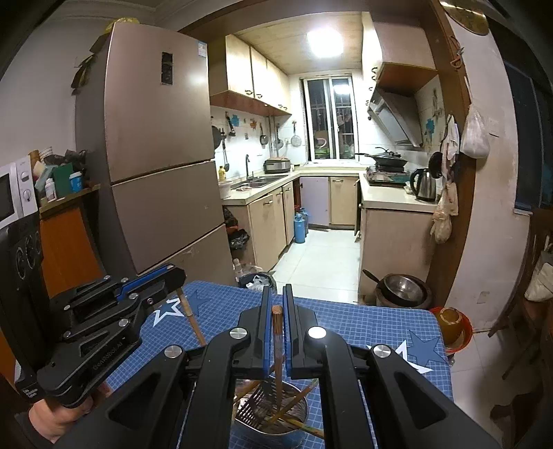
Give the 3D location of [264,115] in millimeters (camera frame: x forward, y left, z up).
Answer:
(2671, 154, 1695)

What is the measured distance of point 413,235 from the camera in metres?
1.15

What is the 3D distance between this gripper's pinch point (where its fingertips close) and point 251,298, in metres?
0.49

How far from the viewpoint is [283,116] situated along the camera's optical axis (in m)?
2.85

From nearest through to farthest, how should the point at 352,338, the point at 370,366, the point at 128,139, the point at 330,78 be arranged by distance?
the point at 370,366 → the point at 352,338 → the point at 128,139 → the point at 330,78

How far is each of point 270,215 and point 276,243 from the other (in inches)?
13.36

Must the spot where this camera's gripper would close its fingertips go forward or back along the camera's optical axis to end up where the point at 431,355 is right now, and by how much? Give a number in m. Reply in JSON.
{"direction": "forward", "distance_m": 0.176}

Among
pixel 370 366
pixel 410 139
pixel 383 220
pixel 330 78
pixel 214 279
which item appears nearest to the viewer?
pixel 370 366

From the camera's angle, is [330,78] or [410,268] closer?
[410,268]

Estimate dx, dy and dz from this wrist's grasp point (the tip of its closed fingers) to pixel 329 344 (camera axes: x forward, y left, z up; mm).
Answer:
(-61, -19, -3)

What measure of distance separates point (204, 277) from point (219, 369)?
3.342ft

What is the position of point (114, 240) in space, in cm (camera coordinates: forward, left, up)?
(68.6, 65.7, -2.2)

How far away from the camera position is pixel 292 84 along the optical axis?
2602 millimetres

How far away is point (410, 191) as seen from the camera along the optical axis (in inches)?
51.02

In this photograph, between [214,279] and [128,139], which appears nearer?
[128,139]

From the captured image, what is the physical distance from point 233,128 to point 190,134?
1538mm

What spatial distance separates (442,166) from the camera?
80.5 cm

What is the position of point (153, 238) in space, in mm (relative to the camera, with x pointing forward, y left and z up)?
(732, 473, -12)

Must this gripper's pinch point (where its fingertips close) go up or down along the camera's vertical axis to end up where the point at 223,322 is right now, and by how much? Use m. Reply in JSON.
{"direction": "down", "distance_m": 0.187}

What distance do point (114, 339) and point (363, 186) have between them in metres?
1.78

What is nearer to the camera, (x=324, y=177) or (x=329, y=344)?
(x=329, y=344)

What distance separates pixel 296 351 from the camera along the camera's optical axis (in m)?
0.07

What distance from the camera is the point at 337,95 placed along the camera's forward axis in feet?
8.43

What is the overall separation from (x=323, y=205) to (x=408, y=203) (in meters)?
1.69

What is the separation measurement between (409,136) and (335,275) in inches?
55.83

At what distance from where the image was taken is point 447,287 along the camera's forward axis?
36.20 inches

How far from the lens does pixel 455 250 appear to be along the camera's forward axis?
850mm
